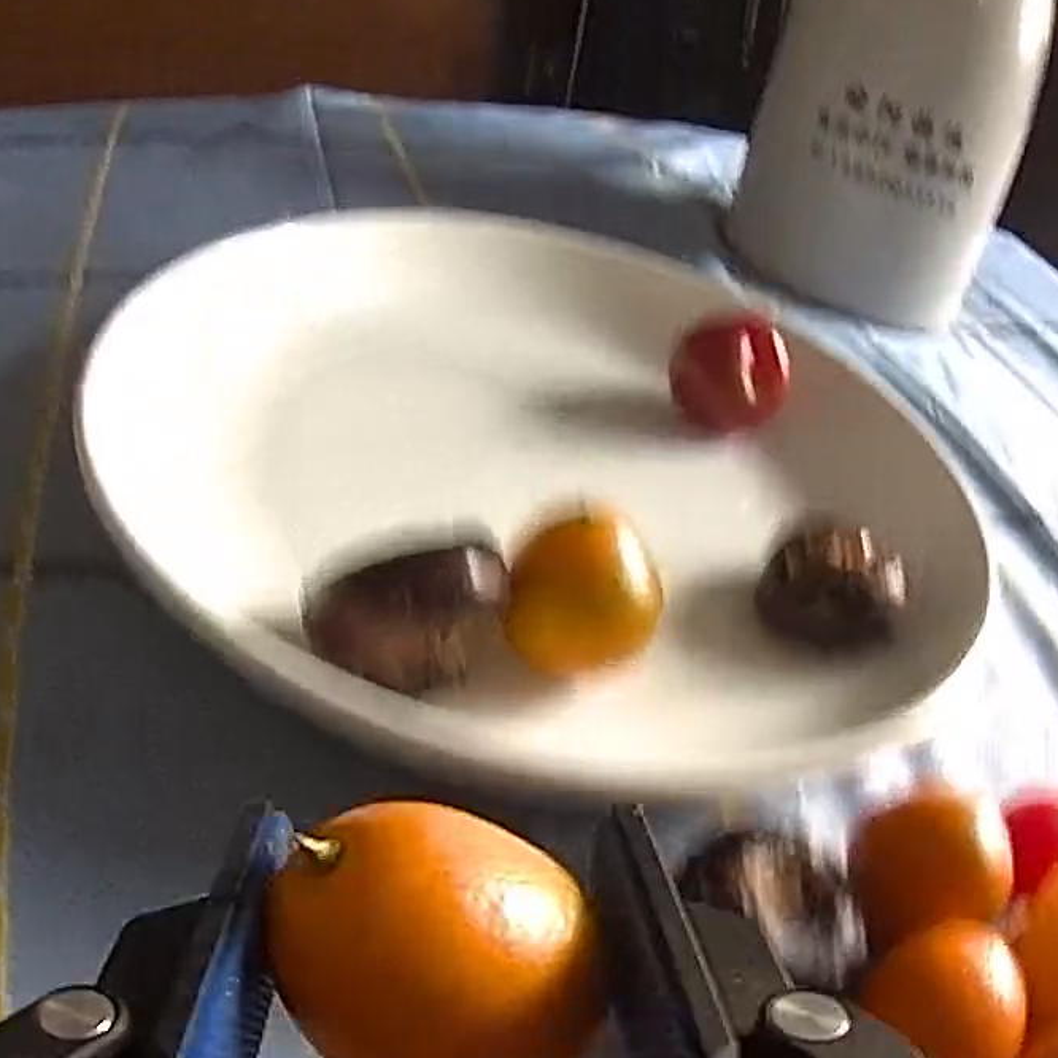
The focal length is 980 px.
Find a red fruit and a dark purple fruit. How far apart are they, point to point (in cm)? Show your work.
Red fruit: pixel (731, 366), depth: about 29.7 cm
Dark purple fruit: pixel (413, 617), depth: about 18.7 cm
Offset in the image plane: about 12.4 cm
Depth offset = 29.7 - 18.7 = 11.0 cm
Distance = sqrt(offset in the image plane^2 + depth offset^2) = sqrt(12.4^2 + 11.0^2) = 16.6 cm
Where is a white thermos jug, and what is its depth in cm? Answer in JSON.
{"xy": [907, 72], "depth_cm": 37.0}
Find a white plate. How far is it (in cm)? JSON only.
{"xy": [324, 388], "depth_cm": 29.9}
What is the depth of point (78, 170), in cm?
42.5
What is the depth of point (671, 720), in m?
0.220
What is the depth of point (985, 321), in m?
0.494
